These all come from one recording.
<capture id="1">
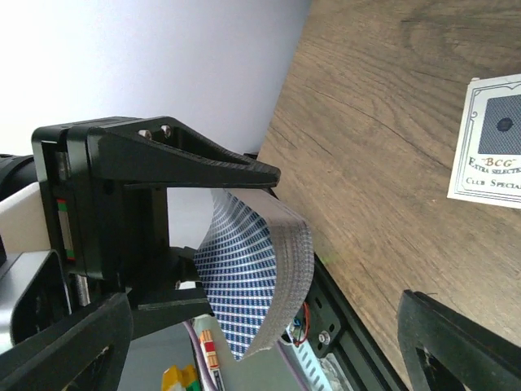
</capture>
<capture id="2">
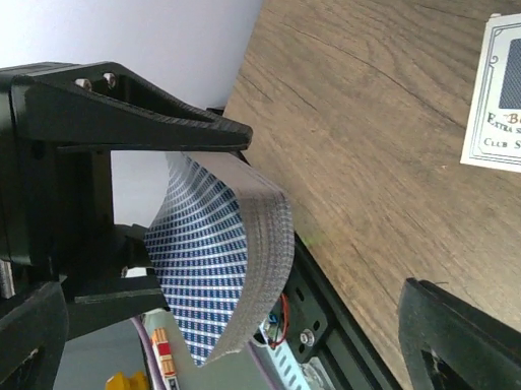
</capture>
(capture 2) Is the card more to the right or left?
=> right
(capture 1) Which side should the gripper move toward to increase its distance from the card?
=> left
